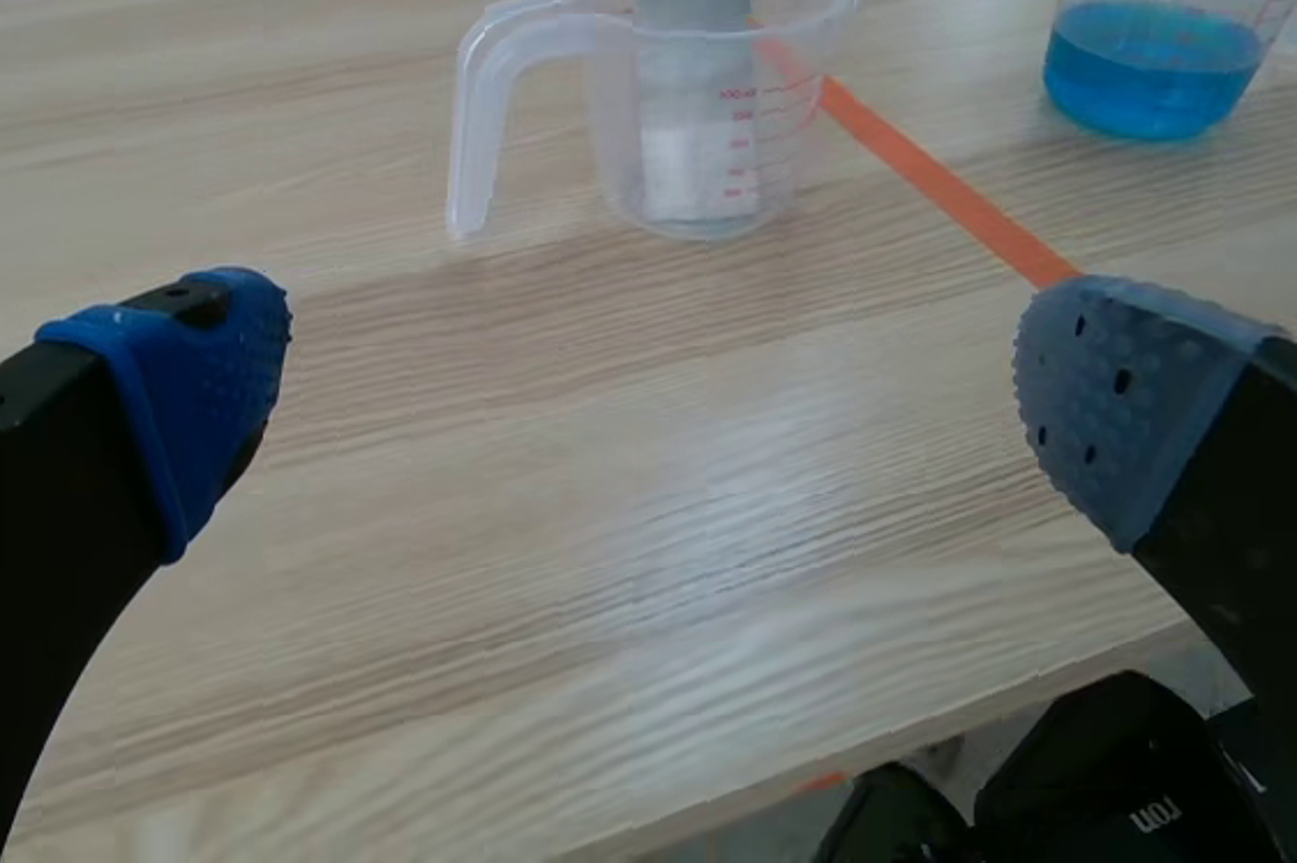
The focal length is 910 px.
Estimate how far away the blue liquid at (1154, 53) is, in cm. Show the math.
Real size ≈ 5.7 cm
Edge pixels: (1134, 136), (1168, 2)
Size in the image = √((1168 − 1134)² + (136 − 2)²) = 138 px
Distance from the camera = focal length × real size ÷ size in the image = 910 × 5.7 ÷ 138 = 37.6 cm
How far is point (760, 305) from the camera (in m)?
0.31
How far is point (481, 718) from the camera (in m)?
0.20
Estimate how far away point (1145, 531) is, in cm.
8.9
